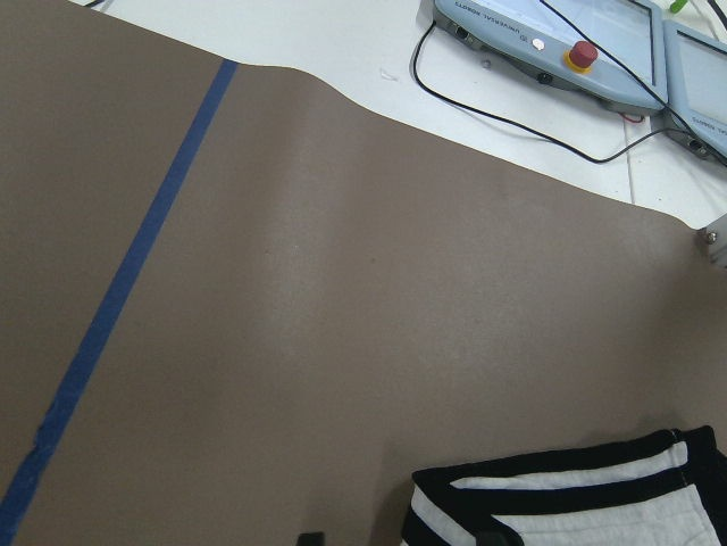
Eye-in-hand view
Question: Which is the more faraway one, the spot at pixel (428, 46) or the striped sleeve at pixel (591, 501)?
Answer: The spot at pixel (428, 46) is deeper.

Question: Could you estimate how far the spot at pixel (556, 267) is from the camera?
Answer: Estimated at 34.9 centimetres.

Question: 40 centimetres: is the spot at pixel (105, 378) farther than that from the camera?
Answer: No.

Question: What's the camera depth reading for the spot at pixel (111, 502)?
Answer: Close to 21.9 centimetres.

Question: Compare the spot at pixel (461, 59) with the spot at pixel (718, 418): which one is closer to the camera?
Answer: That would be the spot at pixel (718, 418).

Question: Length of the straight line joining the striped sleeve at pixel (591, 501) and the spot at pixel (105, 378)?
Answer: Straight line: 24.7 centimetres.

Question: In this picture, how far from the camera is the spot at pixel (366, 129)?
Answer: About 35.8 centimetres.

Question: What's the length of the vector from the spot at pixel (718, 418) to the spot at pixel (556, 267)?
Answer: Around 13.6 centimetres, point to point.

